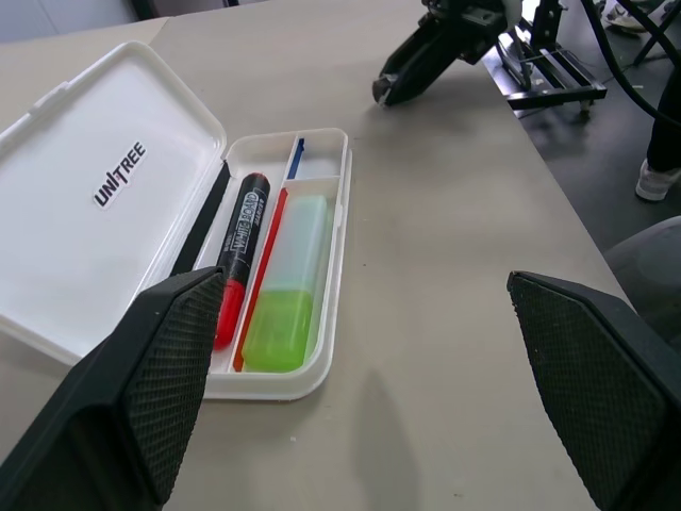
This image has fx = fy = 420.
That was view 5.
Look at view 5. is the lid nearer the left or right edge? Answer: left
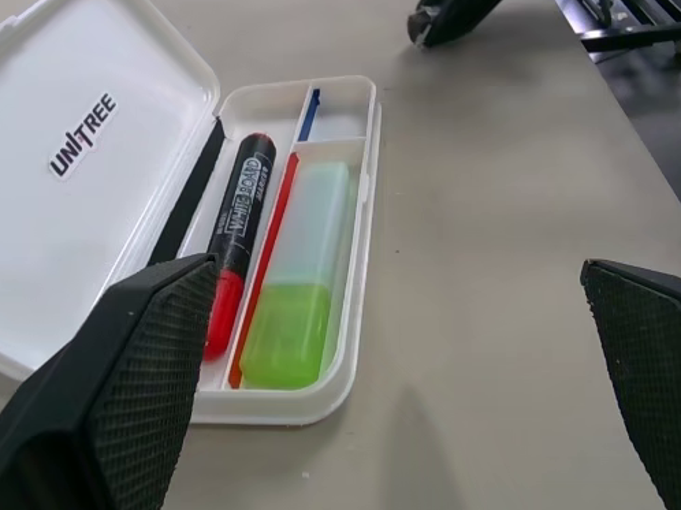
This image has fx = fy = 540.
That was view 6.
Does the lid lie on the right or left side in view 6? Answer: left
